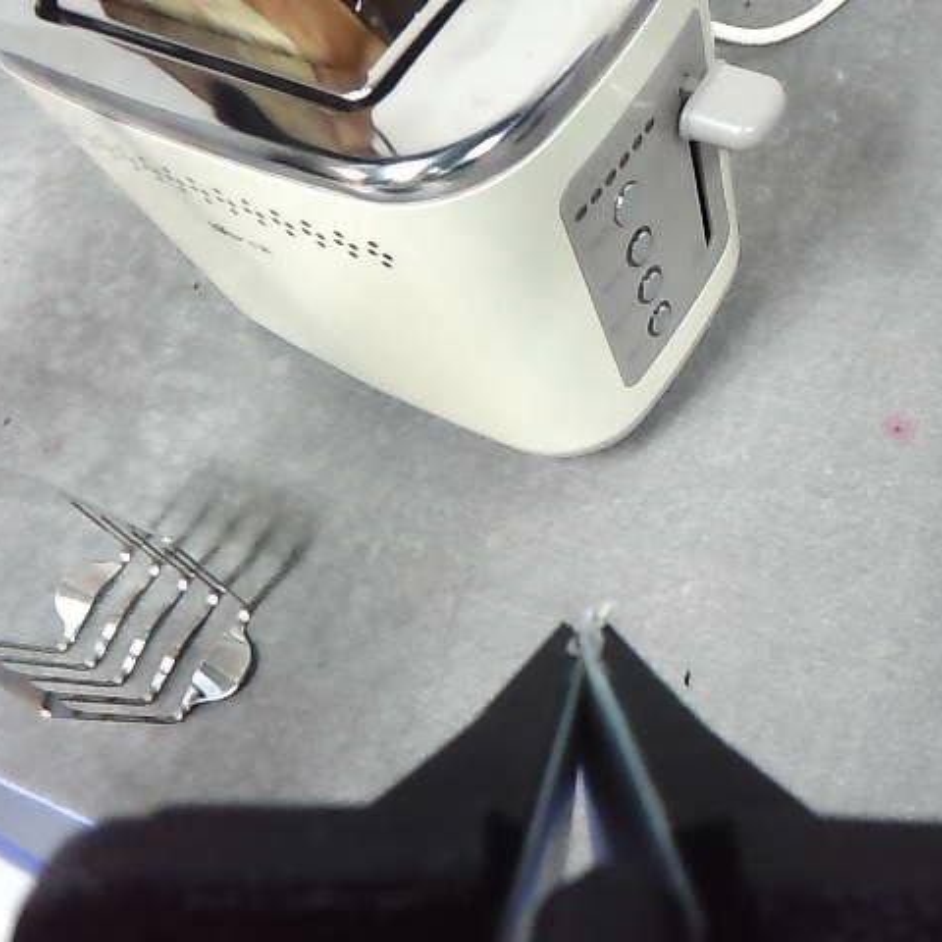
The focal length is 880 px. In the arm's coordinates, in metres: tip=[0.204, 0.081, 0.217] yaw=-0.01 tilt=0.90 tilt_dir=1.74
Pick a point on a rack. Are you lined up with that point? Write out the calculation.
Rack: pixel (134, 628)
Going straight down, the gripper lands at: (723, 825)
Offset right in the picture ≈ -0.257 m
Offset up in the picture ≈ 0.086 m
Picture right, in the arm's axes = (cos(yaw), sin(yaw)) = (cos(-0.01), sin(-0.01)) = (1.000, -0.010)
Picture up, in the arm's axes = (-sin(yaw), cos(yaw)) = (0.010, 1.000)
Move = offset right * picture right + offset up * picture up = -0.257 * (1.000, -0.010) + 0.086 * (0.010, 1.000) = (-0.256, 0.089) m
Target = tip + move = (0.204, 0.081) + (-0.256, 0.089) = (-0.052, 0.170) m
Length of the move = sqrt((-0.256)^2 + 0.089^2) = 0.271 m
Lined up (within 0.02 m)? 0.271 >= 0.02, so no
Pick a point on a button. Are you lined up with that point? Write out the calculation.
Button: pixel (640, 248)
Going straight down, the gripper lands at: (723, 825)
Offset right in the picture ≈ -0.008 m
Offset up in the picture ≈ 0.166 m
Picture right, in the arm's axes = (cos(yaw), sin(yaw)) = (cos(-0.01), sin(-0.01)) = (1.000, -0.010)
Picture up, in the arm's axes = (-sin(yaw), cos(yaw)) = (0.010, 1.000)
Move = offset right * picture right + offset up * picture up = -0.008 * (1.000, -0.010) + 0.166 * (0.010, 1.000) = (-0.006, 0.166) m
Target = tip + move = (0.204, 0.081) + (-0.006, 0.166) = (0.198, 0.247) m
Length of the move = sqrt((-0.006)^2 + 0.166^2) = 0.166 m
Lined up (within 0.02 m)? 0.166 >= 0.02, so no
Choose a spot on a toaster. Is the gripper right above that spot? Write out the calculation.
Toaster: pixel (448, 293)
Going straight down, the gripper lands at: (723, 825)
Offset right in the picture ≈ -0.062 m
Offset up in the picture ≈ 0.134 m
Picture right, in the arm's axes = (cos(yaw), sin(yaw)) = (cos(-0.01), sin(-0.01)) = (1.000, -0.010)
Picture up, in the arm's axes = (-sin(yaw), cos(yaw)) = (0.010, 1.000)
Move = offset right * picture right + offset up * picture up = -0.062 * (1.000, -0.010) + 0.134 * (0.010, 1.000) = (-0.061, 0.135) m
Target = tip + move = (0.204, 0.081) + (-0.061, 0.135) = (0.143, 0.216) m
Length of the move = sqrt((-0.061)^2 + 0.135^2) = 0.148 m
Lined up (within 0.02 m)? 0.148 >= 0.02, so no
